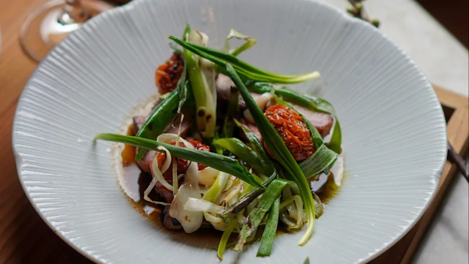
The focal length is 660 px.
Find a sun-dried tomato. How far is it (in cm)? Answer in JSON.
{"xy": [291, 131], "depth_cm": 37.8}
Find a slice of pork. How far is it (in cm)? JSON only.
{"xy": [316, 119], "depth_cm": 40.3}
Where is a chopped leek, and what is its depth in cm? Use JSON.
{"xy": [279, 152], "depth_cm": 37.1}
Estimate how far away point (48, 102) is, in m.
0.389
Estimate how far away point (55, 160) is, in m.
0.368
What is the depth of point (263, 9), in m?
0.459
